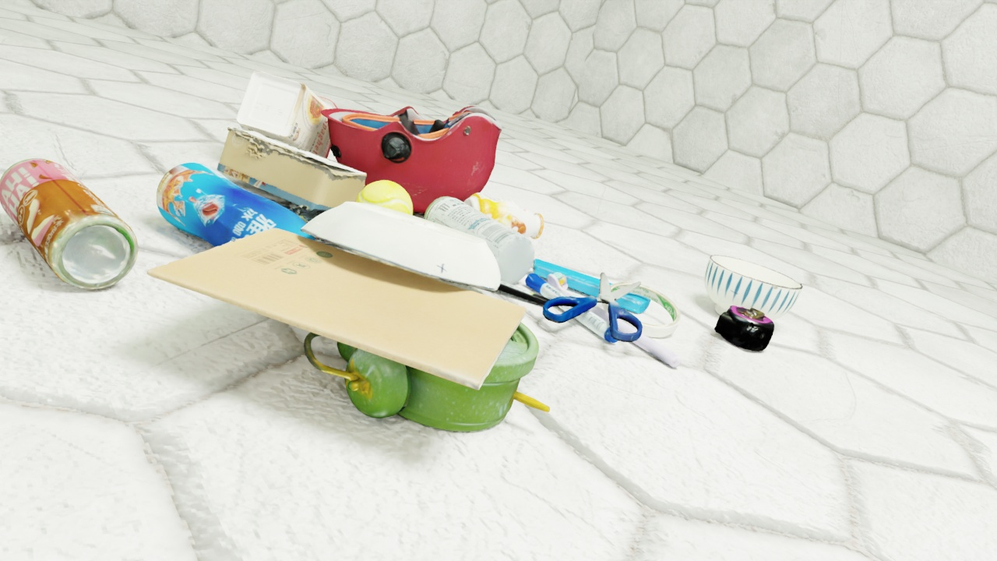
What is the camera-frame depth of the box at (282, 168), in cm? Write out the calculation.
Edges: (222, 149), (356, 198)
Physical span across the line of sight ≈ 17.1 cm
Span in pixels = √((356 − 222)² + (198 − 149)²) = 143 px
Focal length ≈ 710 px
Distance = focal length × physical span ÷ span in pixels = 710 × 17.1 ÷ 143 = 84.9 cm
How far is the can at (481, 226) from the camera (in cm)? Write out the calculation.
Edges: (438, 197), (529, 274)
Physical span across the line of sight ≈ 13.7 cm
Span in pixels = √((529 − 438)² + (274 − 197)²) = 119 px
Distance = focal length × physical span ÷ span in pixels = 710 × 13.7 ÷ 119 = 81.7 cm
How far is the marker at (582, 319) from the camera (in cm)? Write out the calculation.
Edges: (528, 276), (608, 332)
Physical span across the line of sight ≈ 10.2 cm
Span in pixels = √((608 − 528)² + (332 − 276)²) = 98 px
Distance = focal length × physical span ÷ span in pixels = 710 × 10.2 ÷ 98 = 73.9 cm
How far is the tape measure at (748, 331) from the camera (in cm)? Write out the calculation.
Edges: (719, 317), (771, 338)
Physical span across the line of sight ≈ 6.4 cm
Span in pixels = √((771 − 719)² + (338 − 317)²) = 56 px
Distance = focal length × physical span ÷ span in pixels = 710 × 6.4 ÷ 56 = 81.1 cm
